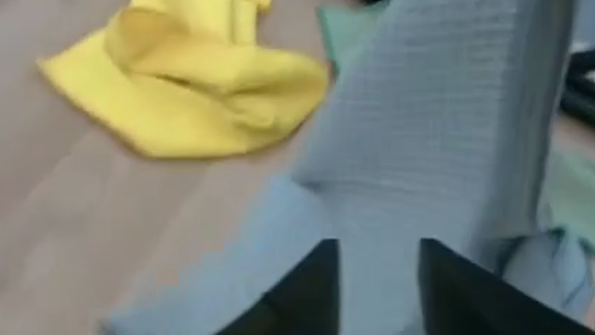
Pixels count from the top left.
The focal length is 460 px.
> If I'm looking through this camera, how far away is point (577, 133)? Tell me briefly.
Depth: 53.0 centimetres.
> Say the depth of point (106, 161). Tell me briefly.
Its depth is about 36.5 centimetres.
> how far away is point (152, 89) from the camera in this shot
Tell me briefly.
Looks like 40.3 centimetres.
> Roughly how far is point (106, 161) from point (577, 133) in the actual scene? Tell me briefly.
Looks like 51.9 centimetres.
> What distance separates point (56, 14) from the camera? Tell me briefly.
Looks like 42.8 centimetres.
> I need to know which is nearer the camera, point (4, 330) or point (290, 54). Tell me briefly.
It's point (4, 330).
